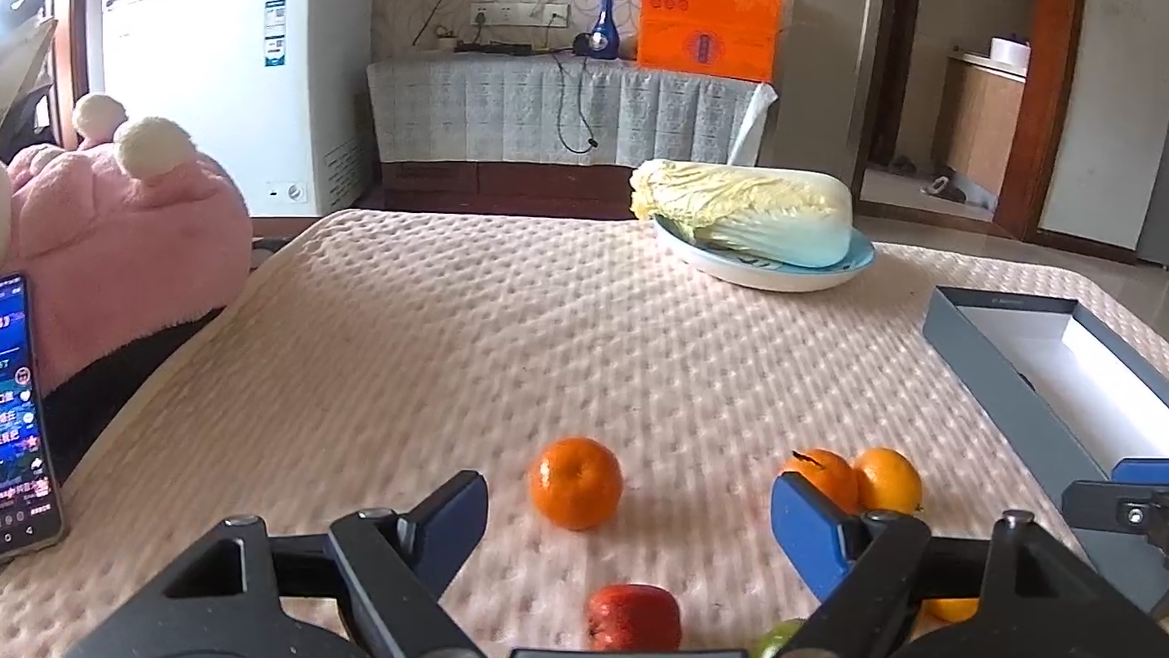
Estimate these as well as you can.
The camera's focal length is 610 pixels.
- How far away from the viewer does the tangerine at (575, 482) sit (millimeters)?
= 246
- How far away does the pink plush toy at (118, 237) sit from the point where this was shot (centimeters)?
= 27.6
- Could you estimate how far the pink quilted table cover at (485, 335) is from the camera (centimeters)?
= 39.6
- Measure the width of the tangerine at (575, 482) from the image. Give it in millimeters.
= 40
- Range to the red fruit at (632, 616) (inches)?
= 7.5
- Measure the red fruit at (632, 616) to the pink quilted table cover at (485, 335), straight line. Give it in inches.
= 9.7
